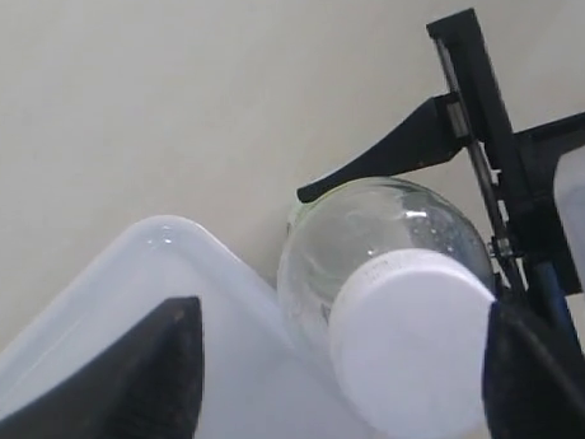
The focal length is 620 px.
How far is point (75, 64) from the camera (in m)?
0.35
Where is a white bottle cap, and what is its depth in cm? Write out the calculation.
Pixel: (411, 312)
Edges: (401, 438), (417, 249)
Size in pixels = sqrt((417 - 401)^2 + (438 - 249)^2) = 190 px
Real size: about 3.9 cm
Distance = focal length * real size / size in pixels = 620 * 3.9 / 190 = 12.7 cm
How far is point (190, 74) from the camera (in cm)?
36.1
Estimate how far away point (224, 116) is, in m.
0.36
